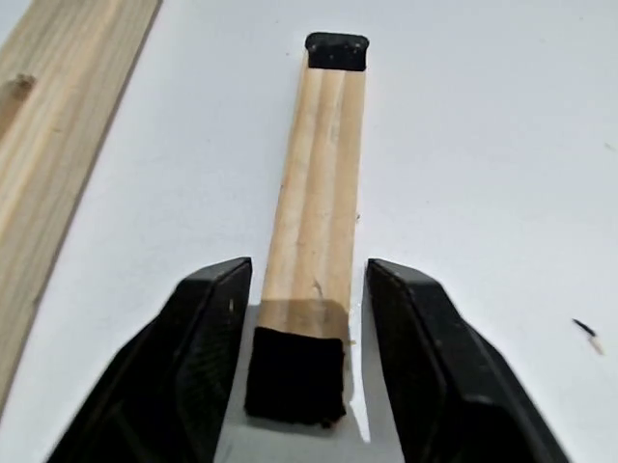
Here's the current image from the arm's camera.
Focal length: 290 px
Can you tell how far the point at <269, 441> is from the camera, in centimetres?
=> 8.4 centimetres
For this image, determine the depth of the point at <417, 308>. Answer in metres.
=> 0.065 metres
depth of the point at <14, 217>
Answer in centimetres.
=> 9.8 centimetres
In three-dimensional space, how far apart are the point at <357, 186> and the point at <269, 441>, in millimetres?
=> 87 millimetres
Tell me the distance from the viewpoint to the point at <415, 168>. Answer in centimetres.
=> 12.0 centimetres
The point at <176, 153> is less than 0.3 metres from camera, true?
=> yes
